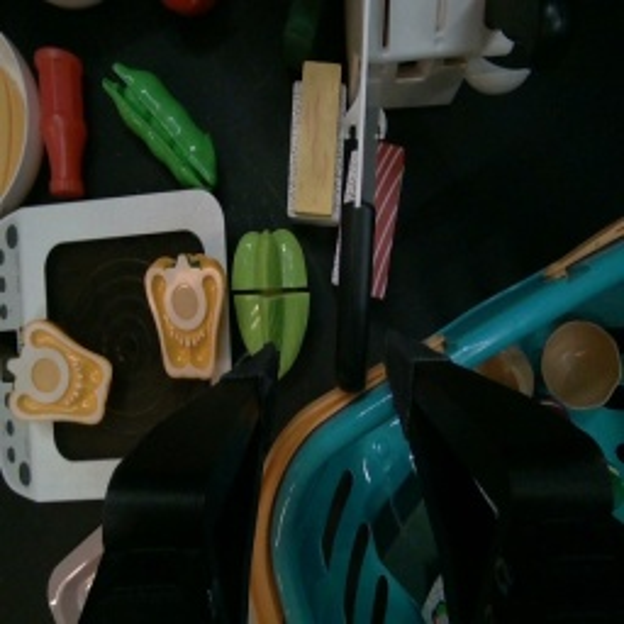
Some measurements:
Give me the range from the camera to the spot at pixel (457, 279). Give it in mm. Number only. 285
whats closer to the camera the green pepper at (276, 281) or the spot at pixel (149, 52) green pepper at (276, 281)
If I'm looking through this camera, how far away is the spot at pixel (359, 432) in mm? Number only. 156
From where this photo was taken, how far away is the spot at pixel (259, 279) in mm? Number only. 253
Depth estimate for the spot at pixel (603, 254), please. Give it in mm. Number only. 152
